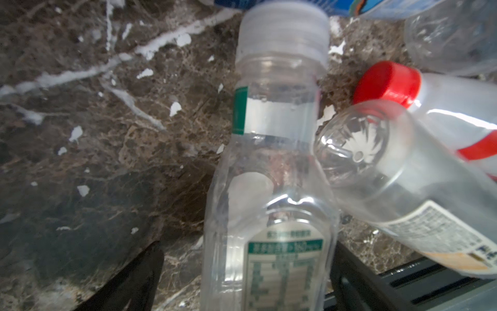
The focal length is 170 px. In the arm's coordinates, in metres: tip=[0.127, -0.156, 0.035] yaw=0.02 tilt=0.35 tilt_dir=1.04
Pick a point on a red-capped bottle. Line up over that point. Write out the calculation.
Red-capped bottle: pixel (443, 107)
Where the gripper would land: (242, 251)
Offset right in the image: about 0.112 m
Offset up in the image: about 0.072 m
Image right, in the arm's axes = (cos(yaw), sin(yaw)) = (cos(0.02), sin(0.02)) = (1.000, 0.020)
Image up, in the arm's axes = (-sin(yaw), cos(yaw)) = (-0.020, 1.000)
Move = offset right * image right + offset up * image up = 0.112 * (1.000, 0.020) + 0.072 * (-0.020, 1.000) = (0.111, 0.074) m
New position = tip + move = (0.127, -0.156) + (0.111, 0.074) = (0.238, -0.082) m
Distance to move = sqrt(0.111^2 + 0.074^2) = 0.133 m
Lined up to begin with (within 0.02 m)? 0.133 >= 0.02, so no
